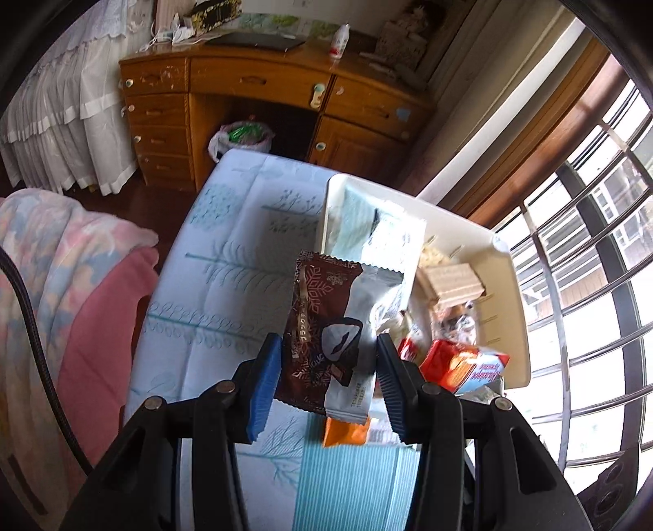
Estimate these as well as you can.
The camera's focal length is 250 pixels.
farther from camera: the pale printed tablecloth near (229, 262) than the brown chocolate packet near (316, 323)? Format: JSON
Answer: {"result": true}
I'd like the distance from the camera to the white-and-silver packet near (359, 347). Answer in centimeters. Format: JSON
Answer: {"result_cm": 11.7}
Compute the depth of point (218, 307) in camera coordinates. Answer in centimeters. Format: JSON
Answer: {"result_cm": 26.7}
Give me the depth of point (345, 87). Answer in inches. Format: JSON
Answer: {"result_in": 24.2}
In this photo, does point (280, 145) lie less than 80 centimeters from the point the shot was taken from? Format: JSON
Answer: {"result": false}
